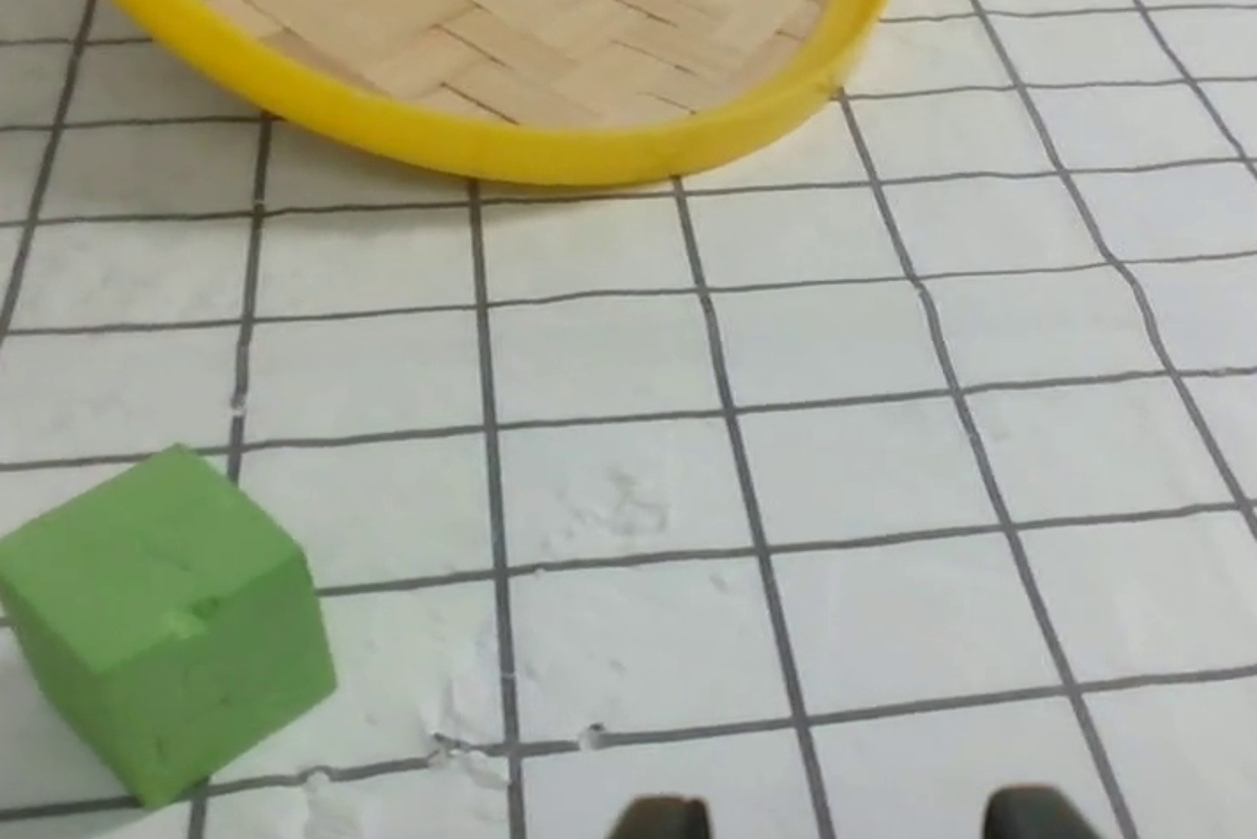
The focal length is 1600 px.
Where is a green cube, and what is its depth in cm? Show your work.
Position in the image: (152, 580)
Edge pixels: (96, 488), (246, 750)
Size in pixels = √((246 − 96)² + (750 − 488)²) = 302 px
Physical size ≈ 4.7 cm
Depth = focal length × physical size ÷ size in pixels = 1600 × 4.7 ÷ 302 = 24.9 cm
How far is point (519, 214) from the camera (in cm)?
36.9
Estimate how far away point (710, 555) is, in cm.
29.4
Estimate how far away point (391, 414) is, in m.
0.317
